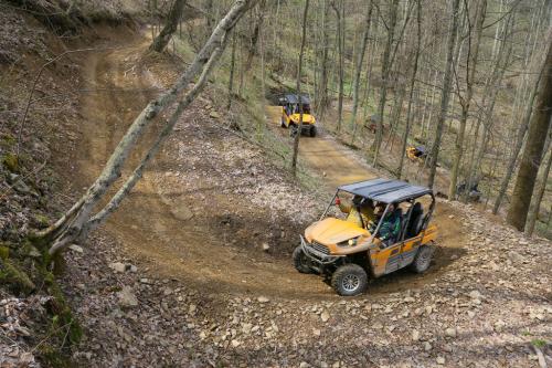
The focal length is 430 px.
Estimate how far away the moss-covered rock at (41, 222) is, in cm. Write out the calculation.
Endpoints: (33, 221), (49, 221)
True size ≈ 24.6 cm
Size in the image = 49 - 33 = 16 px
Depth = focal length * true size / size in the image = 430 * 24.6 / 16 = 661.1 cm
